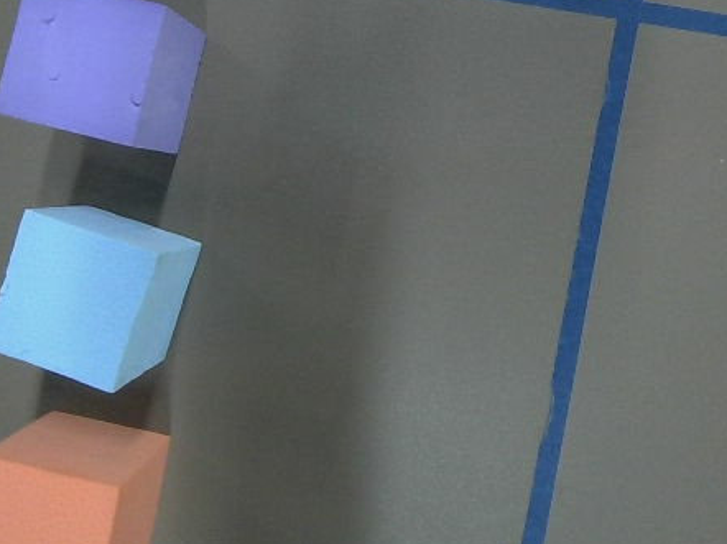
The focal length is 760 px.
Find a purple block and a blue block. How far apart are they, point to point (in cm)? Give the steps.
Purple block: pixel (104, 64), depth ≈ 31.3 cm
Blue block: pixel (96, 283), depth ≈ 30.7 cm
Gap across the image ≈ 9.0 cm
Depth gap = 31.3 − 30.7 = 0.6 cm
Distance = √(gap across the image² + depth gap²) = √(9.0² + 0.6²) = 9.0 cm
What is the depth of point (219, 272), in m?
0.370
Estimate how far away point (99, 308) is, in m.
0.307
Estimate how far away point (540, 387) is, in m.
0.358
